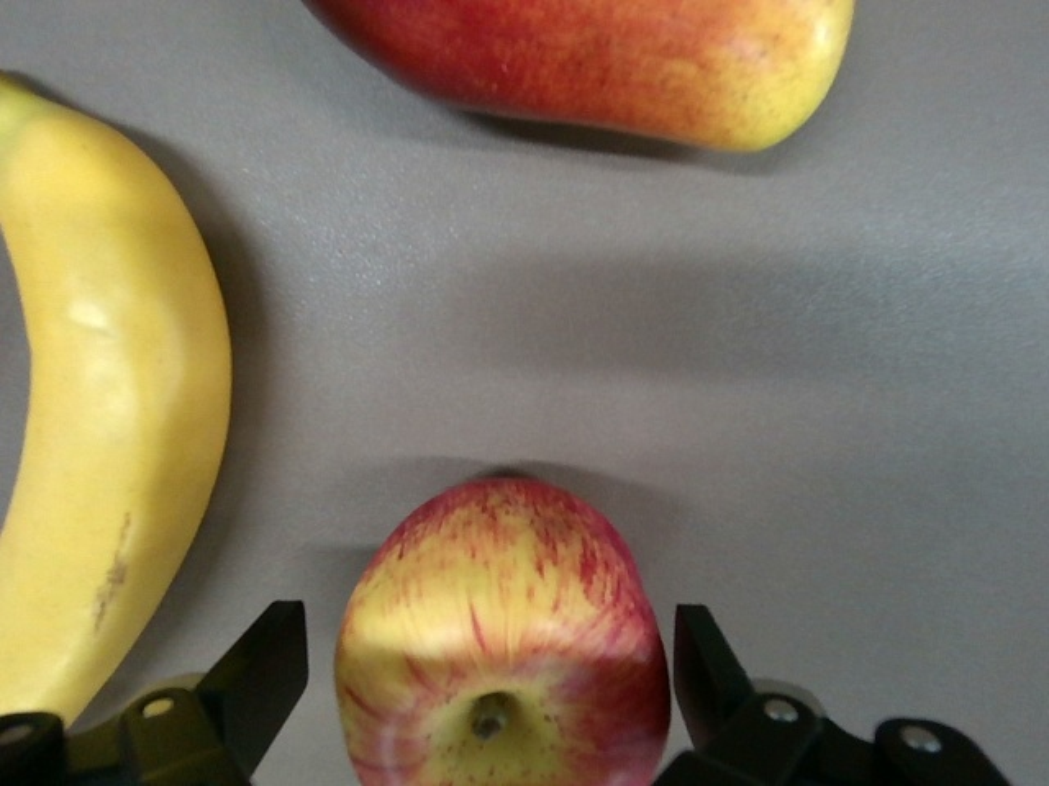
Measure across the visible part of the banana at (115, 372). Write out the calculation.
Real size ≈ 13.3 cm
Edges: (115, 130), (115, 668)
Size in the image = 668 − 130 = 538 px
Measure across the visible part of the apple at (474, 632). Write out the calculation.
Real size ≈ 6.2 cm
Edges: (340, 632), (658, 632)
Size in the image = 658 − 340 = 318 px
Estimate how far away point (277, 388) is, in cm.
17.1
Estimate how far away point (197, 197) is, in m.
0.162
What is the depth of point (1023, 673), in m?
0.178
